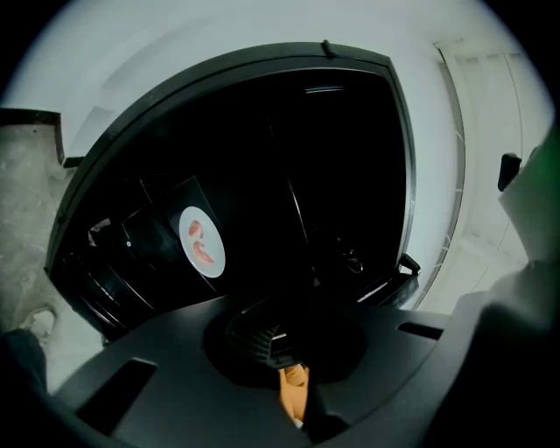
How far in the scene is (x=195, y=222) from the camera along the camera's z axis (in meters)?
0.251

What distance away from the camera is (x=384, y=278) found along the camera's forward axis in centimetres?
20.7

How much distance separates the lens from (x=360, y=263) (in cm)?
23.9

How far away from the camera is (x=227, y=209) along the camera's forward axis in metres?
0.399

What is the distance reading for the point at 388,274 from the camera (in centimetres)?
20.9

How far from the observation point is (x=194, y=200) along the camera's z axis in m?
0.357

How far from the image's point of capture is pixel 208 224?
0.300m

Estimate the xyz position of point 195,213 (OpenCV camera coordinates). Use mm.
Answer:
(-188, -24, 263)

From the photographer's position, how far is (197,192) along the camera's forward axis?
35.4 centimetres

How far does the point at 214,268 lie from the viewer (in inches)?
10.07
